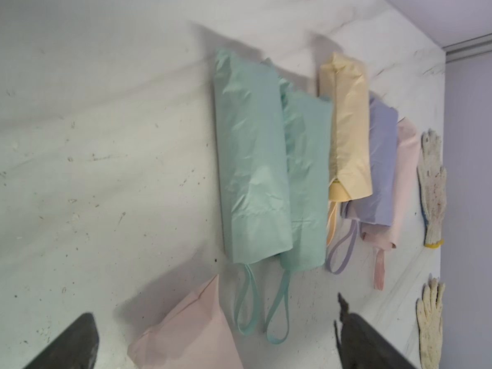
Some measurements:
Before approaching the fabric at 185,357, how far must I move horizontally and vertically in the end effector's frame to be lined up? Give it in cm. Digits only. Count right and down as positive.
[-2.8, 11.2]
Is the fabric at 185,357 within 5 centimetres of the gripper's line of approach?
no
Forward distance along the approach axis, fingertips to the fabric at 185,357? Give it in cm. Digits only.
5.9
